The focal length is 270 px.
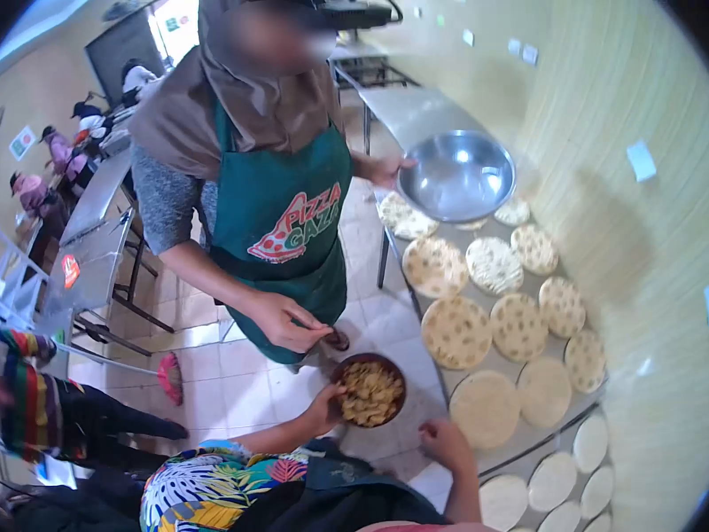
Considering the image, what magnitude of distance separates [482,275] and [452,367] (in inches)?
11.58

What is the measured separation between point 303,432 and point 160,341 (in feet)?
5.03

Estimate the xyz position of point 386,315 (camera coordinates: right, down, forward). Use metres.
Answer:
(0.180, 0.273, 1.488)

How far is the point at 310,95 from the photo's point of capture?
38.7 centimetres

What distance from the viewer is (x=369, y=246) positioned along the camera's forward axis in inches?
68.82

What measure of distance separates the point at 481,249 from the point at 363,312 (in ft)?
2.76

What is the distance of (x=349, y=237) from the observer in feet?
5.86

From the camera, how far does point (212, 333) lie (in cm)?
142.8

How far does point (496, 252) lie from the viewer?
79.0 cm

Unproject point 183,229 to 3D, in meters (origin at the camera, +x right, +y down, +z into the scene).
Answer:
(-0.308, -0.070, 0.420)

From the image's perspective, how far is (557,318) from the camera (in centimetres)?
66.3

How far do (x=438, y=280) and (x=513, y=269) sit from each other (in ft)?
0.87

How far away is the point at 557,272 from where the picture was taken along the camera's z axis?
29.45 inches

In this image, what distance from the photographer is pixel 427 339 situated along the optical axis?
25.99 inches

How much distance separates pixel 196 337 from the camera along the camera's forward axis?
1416mm

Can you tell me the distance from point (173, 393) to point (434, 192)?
5.445 feet

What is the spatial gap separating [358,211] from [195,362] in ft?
4.80

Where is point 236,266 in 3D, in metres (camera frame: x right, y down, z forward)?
(-0.230, -0.001, 0.500)
